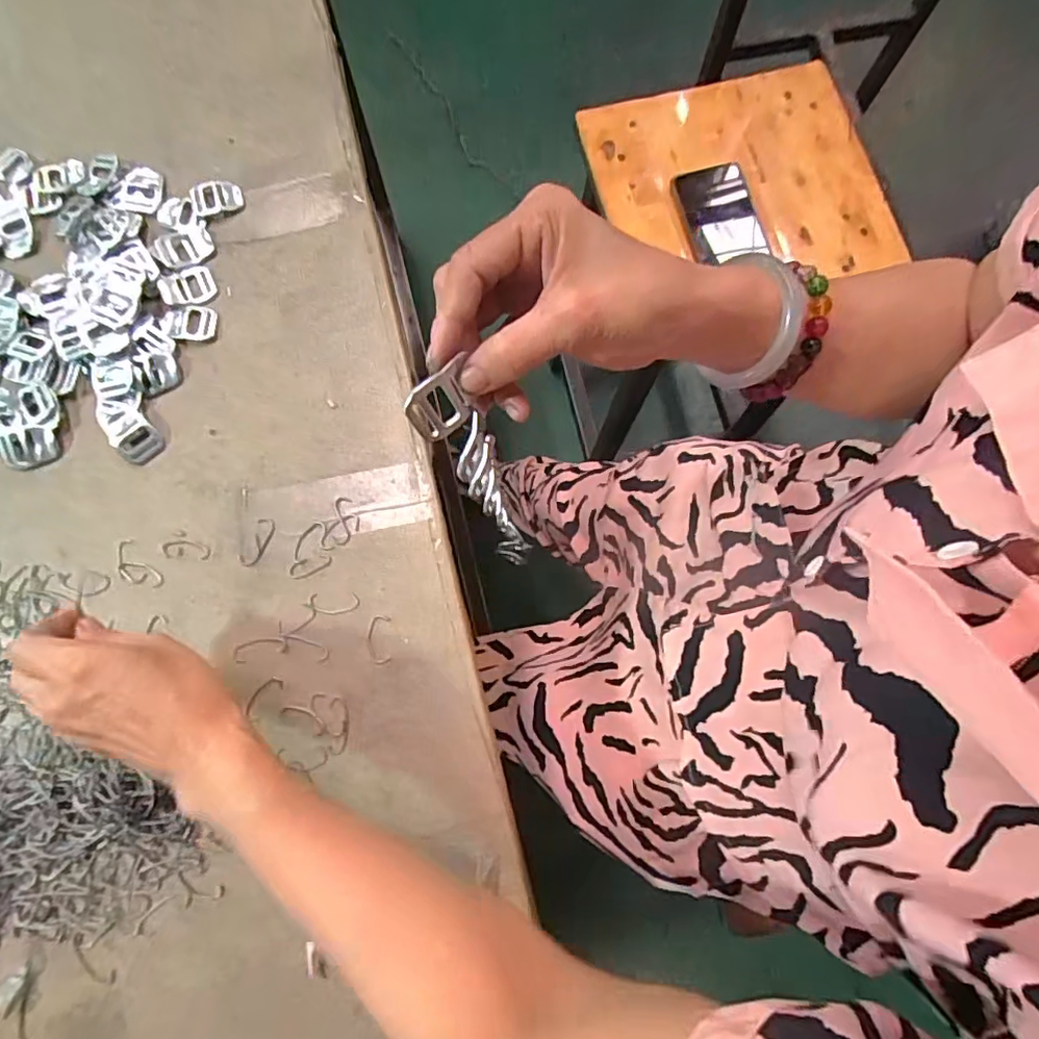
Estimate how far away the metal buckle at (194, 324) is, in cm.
45.6
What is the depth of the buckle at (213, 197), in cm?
47.7
